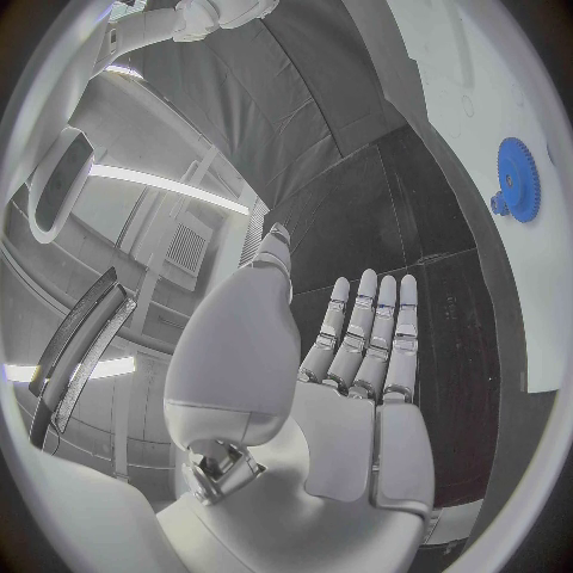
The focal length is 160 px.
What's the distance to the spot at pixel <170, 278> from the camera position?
The spot at pixel <170, 278> sits about 1.434 m away.

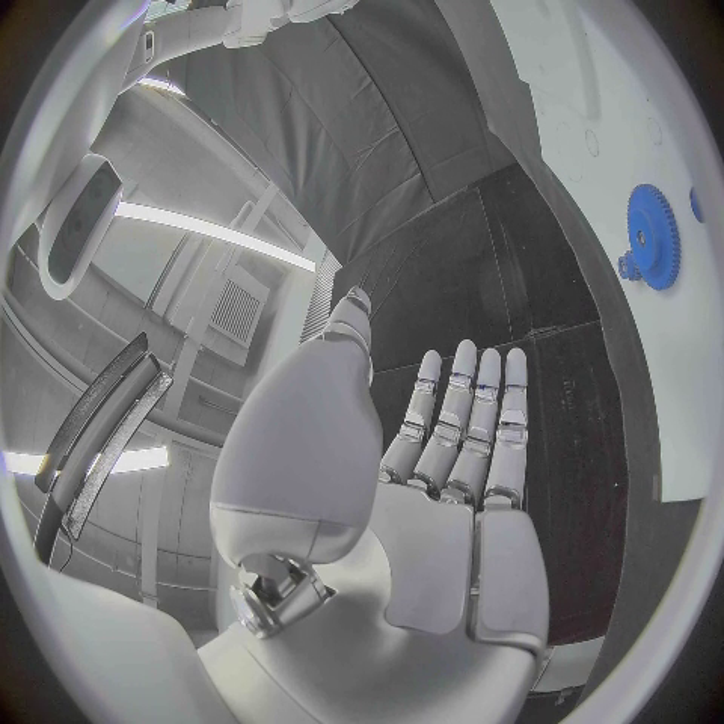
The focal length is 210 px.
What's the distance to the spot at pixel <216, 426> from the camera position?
The spot at pixel <216, 426> sits about 1.457 m away.

